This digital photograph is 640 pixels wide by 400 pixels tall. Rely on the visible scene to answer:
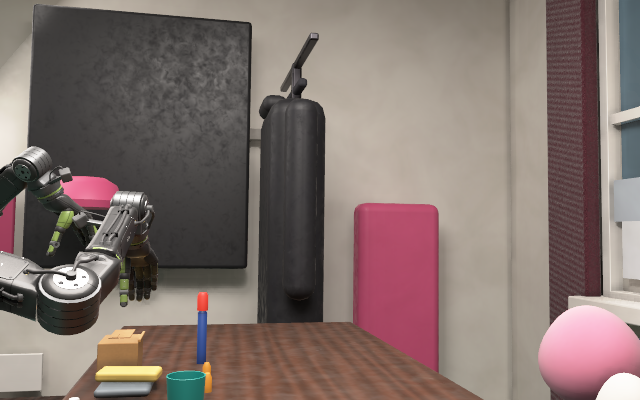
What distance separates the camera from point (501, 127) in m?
3.481

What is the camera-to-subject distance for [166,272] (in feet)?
9.976

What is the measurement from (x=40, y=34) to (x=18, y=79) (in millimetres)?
302

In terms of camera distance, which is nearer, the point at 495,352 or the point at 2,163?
the point at 2,163

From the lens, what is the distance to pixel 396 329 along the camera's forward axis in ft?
9.866

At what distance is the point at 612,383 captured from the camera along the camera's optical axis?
126.8 cm

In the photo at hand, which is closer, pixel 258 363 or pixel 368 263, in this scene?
pixel 258 363

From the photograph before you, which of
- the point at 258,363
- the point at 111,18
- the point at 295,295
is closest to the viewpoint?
the point at 258,363

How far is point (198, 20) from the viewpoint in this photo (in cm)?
295.5

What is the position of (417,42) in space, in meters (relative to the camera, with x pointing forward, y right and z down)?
(3.403, 0.571, -0.923)

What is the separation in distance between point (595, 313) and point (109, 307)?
2346 millimetres

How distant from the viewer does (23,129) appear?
293.9 cm

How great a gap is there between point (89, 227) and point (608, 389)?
1.238m

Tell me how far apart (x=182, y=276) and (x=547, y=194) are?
198.5 centimetres

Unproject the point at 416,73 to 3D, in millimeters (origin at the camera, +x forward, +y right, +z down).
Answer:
(3390, 564, -739)

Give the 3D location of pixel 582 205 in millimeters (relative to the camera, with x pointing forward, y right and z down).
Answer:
(2591, 1172, 25)

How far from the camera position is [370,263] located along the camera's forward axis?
9.839ft

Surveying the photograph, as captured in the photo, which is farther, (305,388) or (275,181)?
(275,181)

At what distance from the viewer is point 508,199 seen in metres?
3.464

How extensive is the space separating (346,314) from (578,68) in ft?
5.607

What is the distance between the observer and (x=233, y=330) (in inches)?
79.68

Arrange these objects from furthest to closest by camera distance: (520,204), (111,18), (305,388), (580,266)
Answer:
(520,204) > (111,18) > (580,266) > (305,388)

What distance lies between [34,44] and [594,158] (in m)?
2.666
